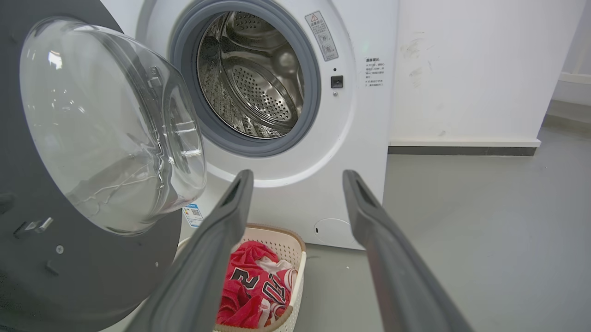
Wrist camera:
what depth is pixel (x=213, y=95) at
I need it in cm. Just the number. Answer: 80.0
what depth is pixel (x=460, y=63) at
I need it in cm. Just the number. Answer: 83.9
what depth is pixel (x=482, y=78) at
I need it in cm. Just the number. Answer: 84.3
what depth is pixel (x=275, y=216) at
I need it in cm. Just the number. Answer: 64.4
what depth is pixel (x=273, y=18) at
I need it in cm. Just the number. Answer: 39.3
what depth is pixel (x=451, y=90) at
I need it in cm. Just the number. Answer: 89.2
